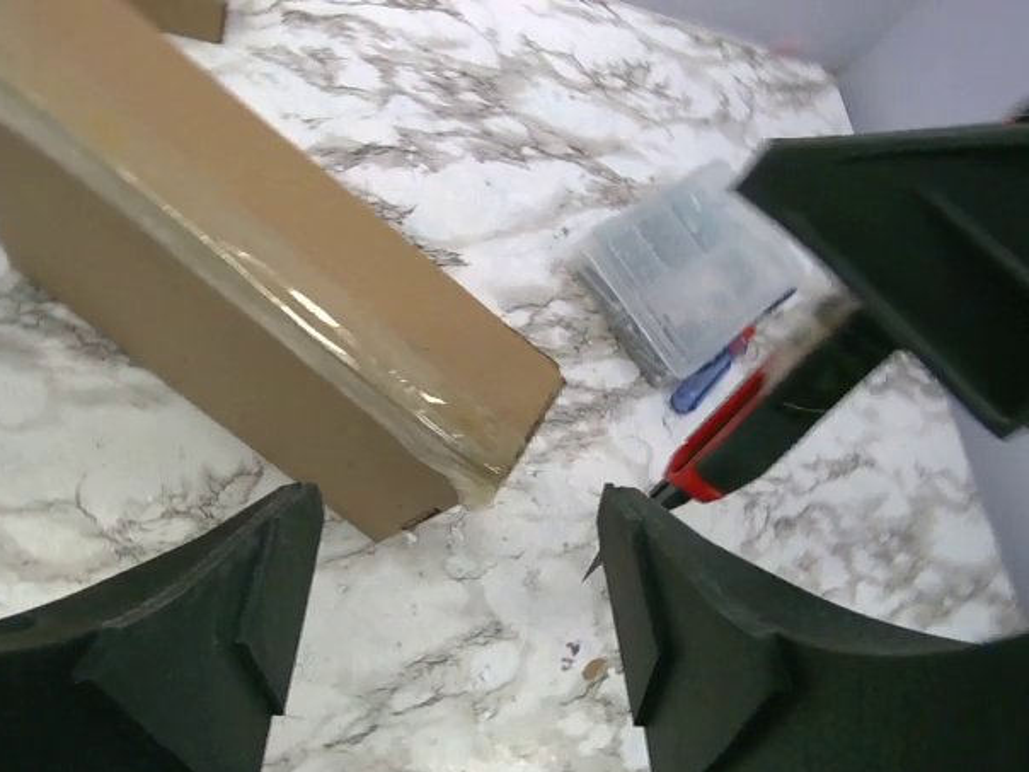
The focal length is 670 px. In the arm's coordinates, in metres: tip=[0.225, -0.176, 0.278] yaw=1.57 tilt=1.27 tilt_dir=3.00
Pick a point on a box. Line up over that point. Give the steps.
Box: pixel (145, 196)
Where the gripper would land: (278, 605)
Error right in the image: about -0.085 m
Error up in the image: about 0.118 m
Image right, in the arm's axes = (cos(yaw), sin(yaw)) = (cos(1.57), sin(1.57)) = (0.001, 1.000)
Image up, in the arm's axes = (-sin(yaw), cos(yaw)) = (-1.000, 0.001)
Move = error right * image right + error up * image up = -0.085 * (0.001, 1.000) + 0.118 * (-1.000, 0.001) = (-0.118, -0.085) m
New position = tip + move = (0.225, -0.176) + (-0.118, -0.085) = (0.107, -0.261) m
Distance to move = sqrt((-0.118)^2 + (-0.085)^2) = 0.145 m
Lined up to begin with (within 0.02 m)? 0.145 >= 0.02, so no
